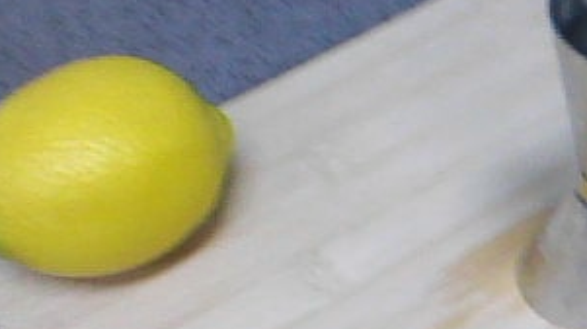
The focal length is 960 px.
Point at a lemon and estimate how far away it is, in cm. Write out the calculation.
Position in the image: (94, 170)
Edge pixels: (95, 59), (95, 275)
Size in the image = 275 - 59 = 216 px
True size ≈ 6.8 cm
Distance from the camera = focal length * true size / size in the image = 960 * 6.8 / 216 = 30.2 cm
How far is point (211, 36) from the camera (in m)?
0.428
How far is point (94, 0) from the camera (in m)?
0.442
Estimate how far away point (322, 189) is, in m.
0.352
